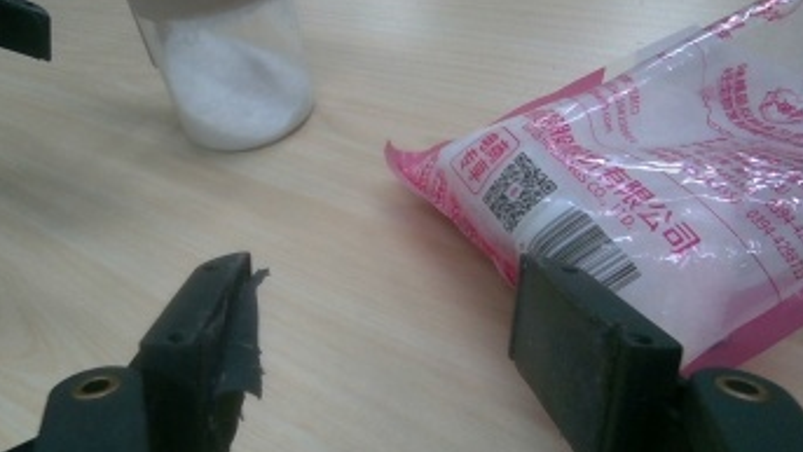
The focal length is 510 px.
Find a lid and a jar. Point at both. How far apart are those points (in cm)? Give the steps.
Lid: at (155, 1), depth ~ 22.4 cm
Jar: at (218, 24), depth ~ 23.1 cm
Difference across the image ~ 2.7 cm
Depth difference = 23.1 - 22.4 = 0.7 cm
Straight-line distance = sqrt(difference across the image**2 + depth difference**2) = sqrt(2.7**2 + 0.7**2) = 2.8 cm
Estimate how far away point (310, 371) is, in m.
0.183
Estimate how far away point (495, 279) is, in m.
0.197
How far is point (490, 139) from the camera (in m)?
0.188
